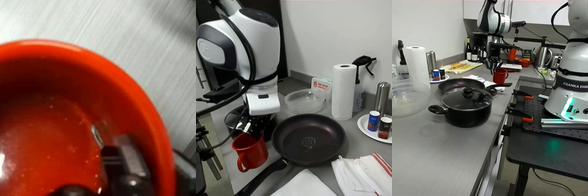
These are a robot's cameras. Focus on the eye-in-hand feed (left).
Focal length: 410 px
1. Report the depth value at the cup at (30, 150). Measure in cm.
20.2 centimeters.
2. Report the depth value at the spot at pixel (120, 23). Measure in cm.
32.1 centimeters.
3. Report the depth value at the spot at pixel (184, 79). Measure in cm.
32.9 centimeters.
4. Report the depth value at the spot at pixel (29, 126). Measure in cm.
20.2 centimeters.
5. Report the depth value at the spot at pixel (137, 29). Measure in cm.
32.3 centimeters.
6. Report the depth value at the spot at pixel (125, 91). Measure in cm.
14.8 centimeters.
